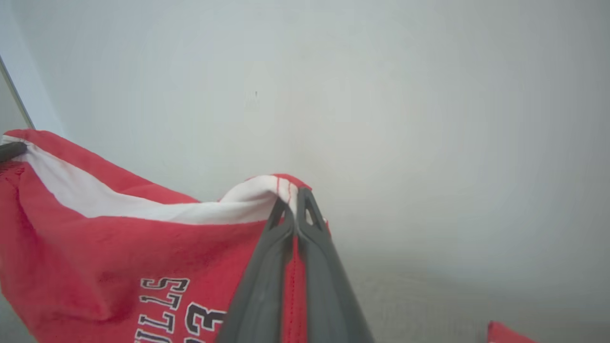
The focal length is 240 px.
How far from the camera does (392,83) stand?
36.4 cm

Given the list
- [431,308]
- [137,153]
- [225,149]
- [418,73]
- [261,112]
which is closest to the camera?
[431,308]

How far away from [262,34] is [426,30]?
0.274 meters

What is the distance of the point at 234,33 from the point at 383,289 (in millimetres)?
514

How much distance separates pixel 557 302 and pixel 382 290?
334 mm

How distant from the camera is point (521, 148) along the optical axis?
32.4 centimetres

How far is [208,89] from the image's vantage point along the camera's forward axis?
1.696ft

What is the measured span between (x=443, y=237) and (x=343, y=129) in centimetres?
26.5

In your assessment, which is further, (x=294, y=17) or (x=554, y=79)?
(x=294, y=17)

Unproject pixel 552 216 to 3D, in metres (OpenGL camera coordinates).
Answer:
(0.369, -0.041, -0.336)

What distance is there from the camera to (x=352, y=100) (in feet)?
1.307

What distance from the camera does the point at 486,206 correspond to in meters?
0.371

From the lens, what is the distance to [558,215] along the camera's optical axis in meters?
0.332

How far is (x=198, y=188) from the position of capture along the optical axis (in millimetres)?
660

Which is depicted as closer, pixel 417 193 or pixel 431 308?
pixel 431 308

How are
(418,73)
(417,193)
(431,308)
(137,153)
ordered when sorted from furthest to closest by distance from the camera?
(137,153), (417,193), (418,73), (431,308)

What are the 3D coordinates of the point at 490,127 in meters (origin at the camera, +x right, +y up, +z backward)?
(0.266, 0.089, -0.331)

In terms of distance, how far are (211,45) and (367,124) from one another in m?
0.359

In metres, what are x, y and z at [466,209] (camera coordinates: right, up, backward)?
(0.267, -0.035, -0.386)

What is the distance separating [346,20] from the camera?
35.8 cm

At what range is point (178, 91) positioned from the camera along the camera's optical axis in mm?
557

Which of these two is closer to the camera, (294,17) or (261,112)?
(294,17)

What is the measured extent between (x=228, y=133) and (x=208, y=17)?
22.7 centimetres
